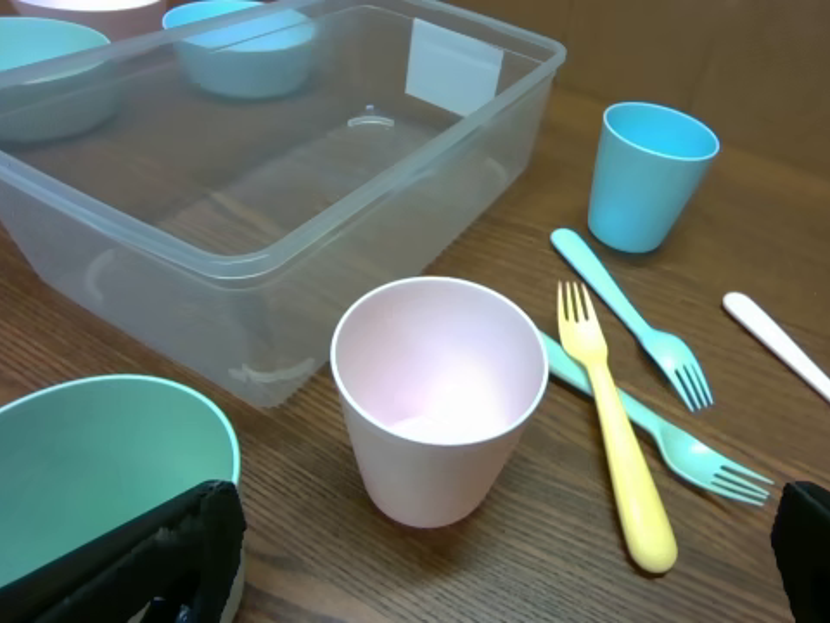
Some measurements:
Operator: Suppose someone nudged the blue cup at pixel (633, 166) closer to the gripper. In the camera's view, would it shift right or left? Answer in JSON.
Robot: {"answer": "left"}
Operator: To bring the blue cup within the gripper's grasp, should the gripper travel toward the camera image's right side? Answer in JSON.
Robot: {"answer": "yes"}
